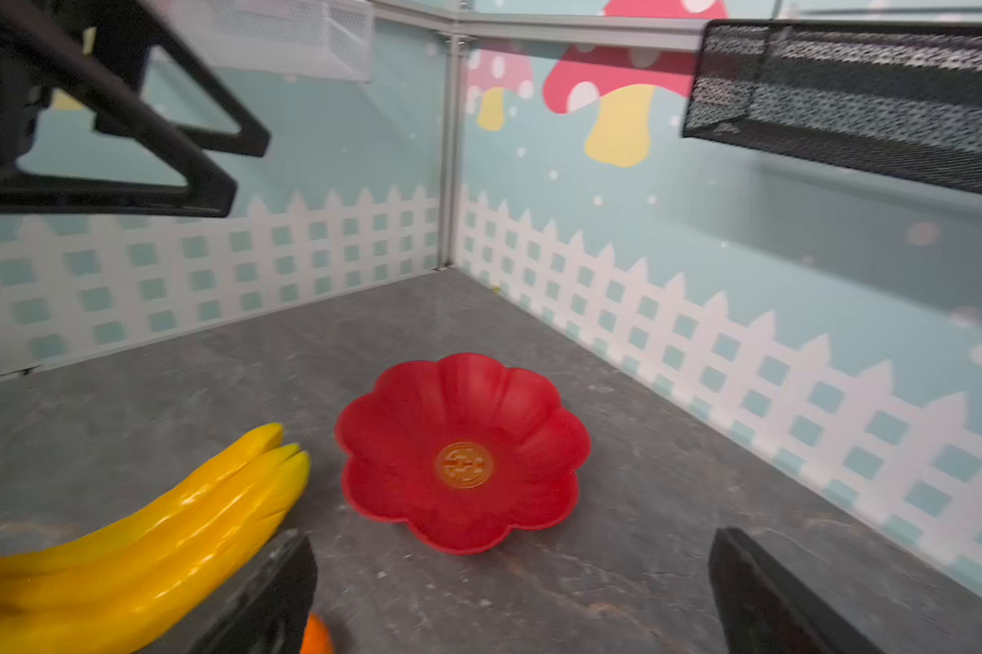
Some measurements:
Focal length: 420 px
* **the red flower-rimmed fruit bowl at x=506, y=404 from gripper fingertips (centimeters):** 42.2
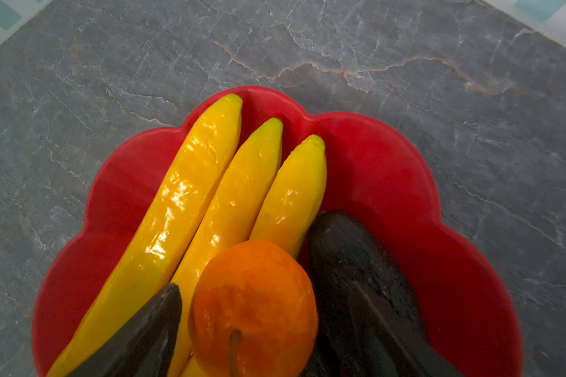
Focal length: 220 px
* **the red scalloped fruit bowl at x=397, y=177 from gripper fingertips (centimeters):** 9.6
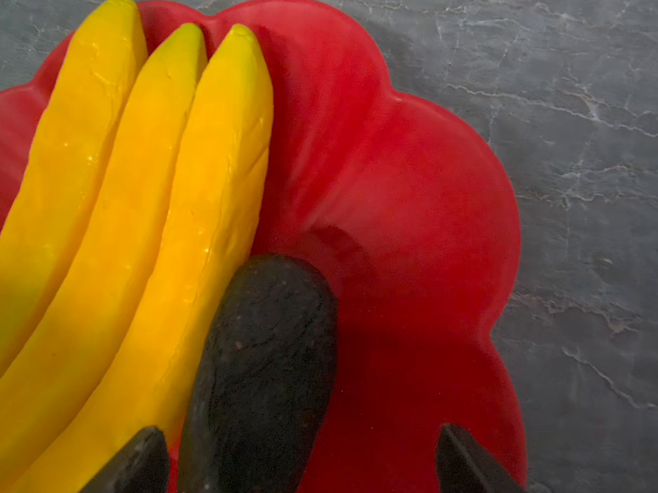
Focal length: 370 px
* **the red scalloped fruit bowl at x=410, y=214 from gripper fingertips (centimeters):** 9.0
